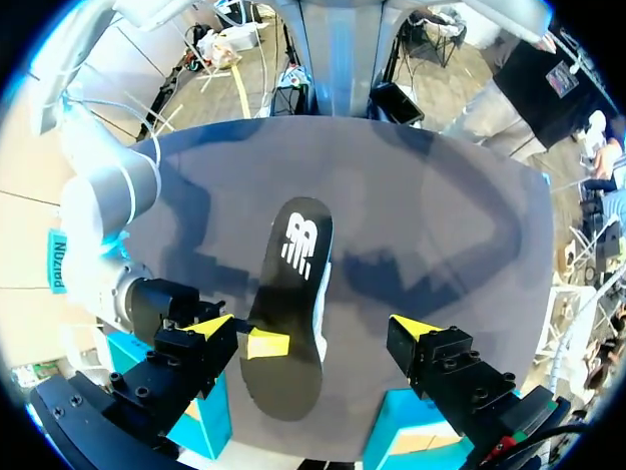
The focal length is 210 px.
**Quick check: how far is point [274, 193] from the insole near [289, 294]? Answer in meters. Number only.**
0.309

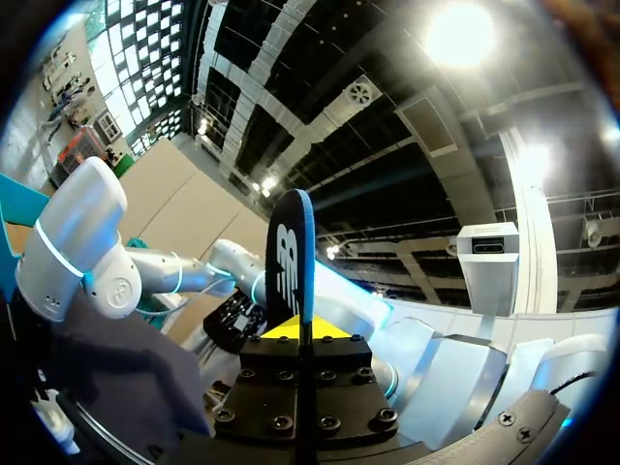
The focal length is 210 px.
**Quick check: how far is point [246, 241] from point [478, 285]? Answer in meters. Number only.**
2.054

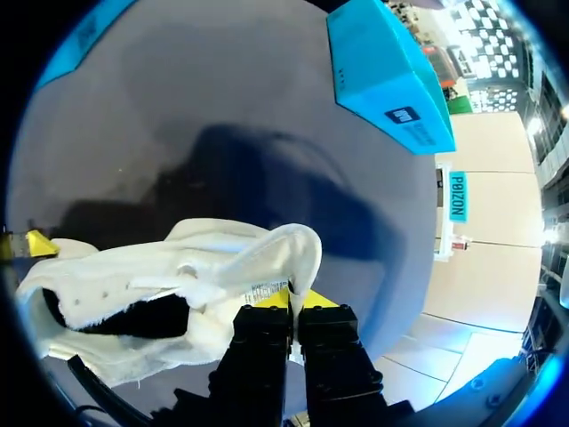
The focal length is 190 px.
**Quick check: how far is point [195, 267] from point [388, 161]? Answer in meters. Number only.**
0.388

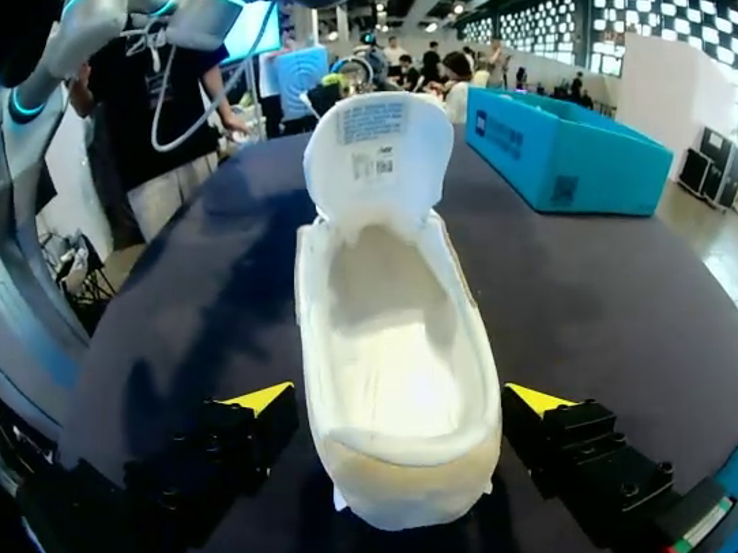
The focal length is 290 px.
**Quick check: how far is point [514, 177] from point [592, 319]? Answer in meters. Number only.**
0.277

